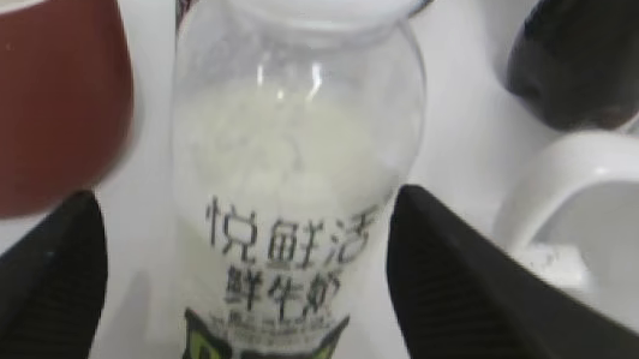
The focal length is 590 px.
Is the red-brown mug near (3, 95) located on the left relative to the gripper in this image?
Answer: Yes
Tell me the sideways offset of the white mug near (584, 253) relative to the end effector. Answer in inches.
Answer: 3.9 in to the right
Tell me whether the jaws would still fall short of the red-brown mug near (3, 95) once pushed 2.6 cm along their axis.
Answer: Yes
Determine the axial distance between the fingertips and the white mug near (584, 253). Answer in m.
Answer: Approx. 0.042 m
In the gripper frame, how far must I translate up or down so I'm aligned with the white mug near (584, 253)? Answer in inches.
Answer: 1.5 in down
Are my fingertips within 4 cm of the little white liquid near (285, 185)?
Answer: Yes
